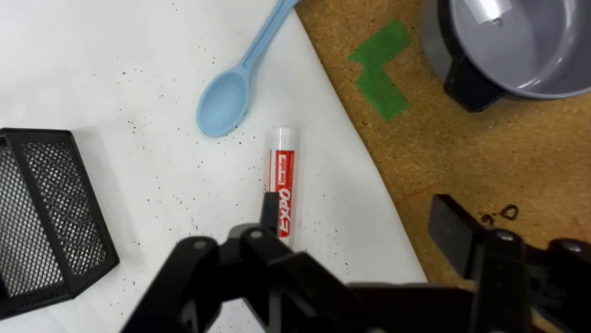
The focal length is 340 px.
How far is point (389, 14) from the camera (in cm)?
24.7
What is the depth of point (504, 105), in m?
0.256
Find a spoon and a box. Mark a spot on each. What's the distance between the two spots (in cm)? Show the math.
Spoon: at (233, 85), depth ≈ 24.8 cm
Box: at (65, 199), depth ≈ 22.9 cm
Difference across the image ≈ 13.7 cm
Depth difference = 24.8 − 22.9 = 1.9 cm
Straight-line distance = √(difference across the image² + depth difference²) = √(13.7² + 1.9²) = 13.8 cm
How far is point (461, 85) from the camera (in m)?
0.200
